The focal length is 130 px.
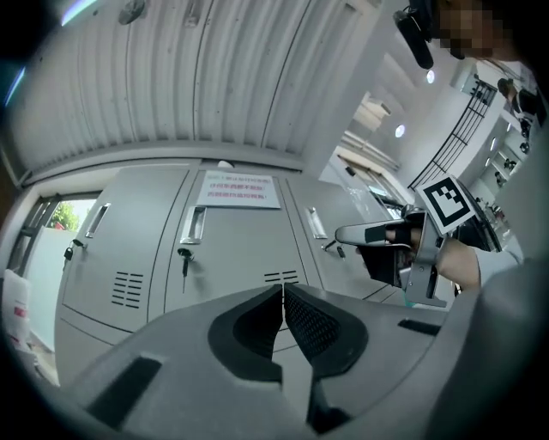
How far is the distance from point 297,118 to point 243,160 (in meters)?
0.717

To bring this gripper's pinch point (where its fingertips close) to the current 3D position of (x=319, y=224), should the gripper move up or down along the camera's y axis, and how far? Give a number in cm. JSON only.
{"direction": "up", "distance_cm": 4.1}

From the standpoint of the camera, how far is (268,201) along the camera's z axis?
0.349 metres

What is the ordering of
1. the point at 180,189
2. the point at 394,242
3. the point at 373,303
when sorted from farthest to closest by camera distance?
the point at 180,189, the point at 394,242, the point at 373,303

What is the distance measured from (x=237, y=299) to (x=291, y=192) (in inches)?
14.53

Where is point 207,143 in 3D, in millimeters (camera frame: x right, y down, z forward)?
(-727, -781, 1108)

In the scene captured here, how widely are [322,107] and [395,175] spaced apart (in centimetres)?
536.0

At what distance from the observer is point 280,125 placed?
3.892ft

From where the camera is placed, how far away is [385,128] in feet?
9.990

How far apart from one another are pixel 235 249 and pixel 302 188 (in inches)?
12.13

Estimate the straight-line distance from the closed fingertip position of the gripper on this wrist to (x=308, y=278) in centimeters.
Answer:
16.1

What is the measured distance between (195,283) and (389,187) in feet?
18.782

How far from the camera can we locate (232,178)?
37.1 centimetres

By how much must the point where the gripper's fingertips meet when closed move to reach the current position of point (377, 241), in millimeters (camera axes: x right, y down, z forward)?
(118, -25, 32)

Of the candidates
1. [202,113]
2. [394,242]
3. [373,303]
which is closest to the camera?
[373,303]

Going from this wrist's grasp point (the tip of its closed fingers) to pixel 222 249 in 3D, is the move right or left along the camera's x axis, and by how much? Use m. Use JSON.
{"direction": "left", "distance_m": 0.117}

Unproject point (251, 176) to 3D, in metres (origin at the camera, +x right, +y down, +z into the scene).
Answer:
(-0.087, -0.140, 0.402)

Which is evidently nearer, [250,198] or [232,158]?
[250,198]

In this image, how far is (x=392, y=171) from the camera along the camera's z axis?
167.99 inches

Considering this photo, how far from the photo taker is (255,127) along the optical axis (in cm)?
115.8

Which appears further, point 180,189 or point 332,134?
point 332,134

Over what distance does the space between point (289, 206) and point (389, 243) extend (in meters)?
0.265

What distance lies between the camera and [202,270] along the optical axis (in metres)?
0.201

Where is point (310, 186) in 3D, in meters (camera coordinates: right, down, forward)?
(0.119, -0.123, 0.465)

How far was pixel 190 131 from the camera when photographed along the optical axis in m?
1.008

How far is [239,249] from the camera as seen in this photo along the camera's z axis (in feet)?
0.810
